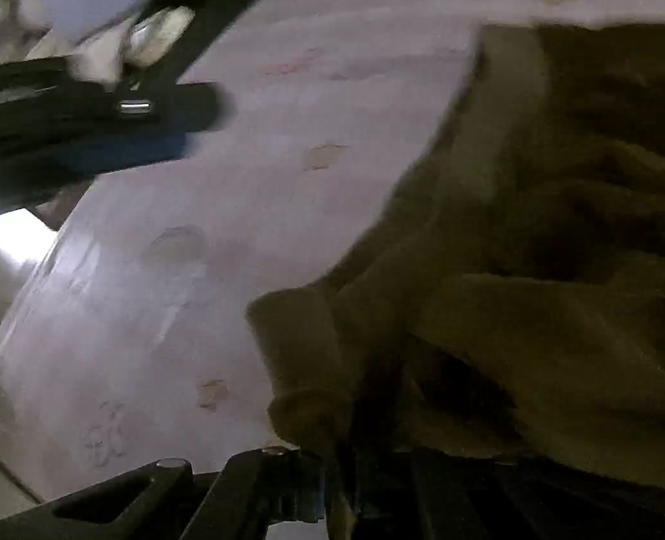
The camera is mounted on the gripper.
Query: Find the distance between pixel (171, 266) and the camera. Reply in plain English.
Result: Roughly 0.284 meters from the viewpoint.
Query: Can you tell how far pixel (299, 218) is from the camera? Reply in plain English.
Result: That's 0.251 meters.
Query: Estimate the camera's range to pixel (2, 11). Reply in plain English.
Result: It's 1.640 meters away.
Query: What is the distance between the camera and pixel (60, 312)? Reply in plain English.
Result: 0.329 meters from the camera.
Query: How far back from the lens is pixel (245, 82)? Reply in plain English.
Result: Pixel (245, 82) sits about 0.376 meters away.
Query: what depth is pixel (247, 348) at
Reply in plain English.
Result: Approximately 0.220 meters.
